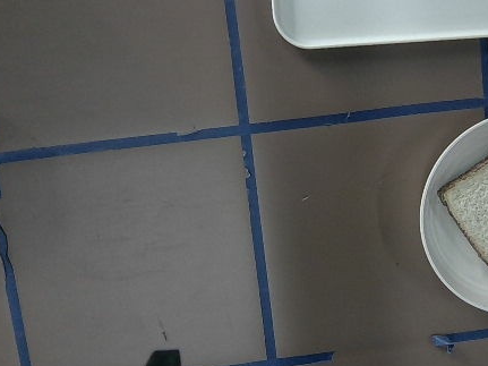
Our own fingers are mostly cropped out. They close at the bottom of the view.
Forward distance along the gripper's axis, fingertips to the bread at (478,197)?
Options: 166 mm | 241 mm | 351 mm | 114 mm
351 mm
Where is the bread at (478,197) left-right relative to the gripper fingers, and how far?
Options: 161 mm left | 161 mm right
161 mm right
